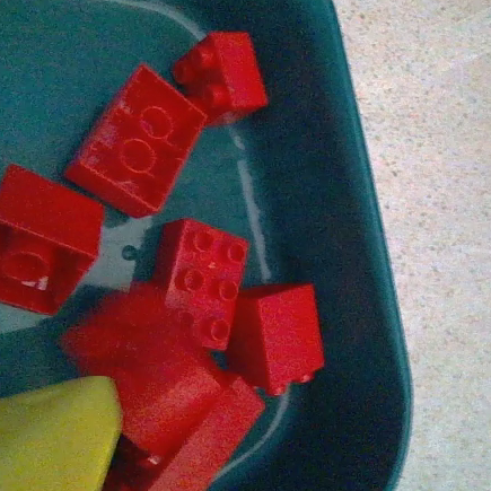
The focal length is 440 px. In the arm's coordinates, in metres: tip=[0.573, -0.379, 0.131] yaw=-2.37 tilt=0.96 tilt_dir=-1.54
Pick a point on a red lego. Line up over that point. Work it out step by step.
Red lego: at (32, 251)
Going straight down, the gripper lands at: (149, 369)
Error right in the picture ≈ -0.038 m
Error up in the picture ≈ 0.037 m
Picture right, in the arm's axes = (cos(yaw), sin(yaw)) = (cos(-2.37), sin(-2.37)) = (-0.717, -0.697)
Picture up, in the arm's axes = (-sin(yaw), cos(yaw)) = (0.697, -0.717)
Move = error right × picture right + error up × picture up = -0.038 × (-0.717, -0.697) + 0.037 × (0.697, -0.717) = (0.053, 0.000) m
Target = tip + move = (0.573, -0.379) + (0.053, 0.000) = (0.626, -0.379) m
Length of the move = √(0.053² + 0.000²) = 0.053 m
Lined up already (within 0.02 m)? 0.053 ≥ 0.02, so no
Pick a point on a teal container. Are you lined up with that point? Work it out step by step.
Teal container: at (42, 45)
Going straight down, the gripper lands at: (149, 369)
Error right in the picture ≈ -0.039 m
Error up in the picture ≈ 0.115 m
Picture right, in the arm's axes = (cos(yaw), sin(yaw)) = (cos(-2.37), sin(-2.37)) = (-0.717, -0.697)
Picture up, in the arm's axes = (-sin(yaw), cos(yaw)) = (0.697, -0.717)
Move = error right × picture right + error up × picture up = -0.039 × (-0.717, -0.697) + 0.115 × (0.697, -0.717) = (0.108, -0.055) m
Target = tip + move = (0.573, -0.379) + (0.108, -0.055) = (0.681, -0.434) m
Length of the move = √(0.108² + (-0.055)²) = 0.121 m
Lined up (within 0.02 m)? 0.121 ≥ 0.02, so no
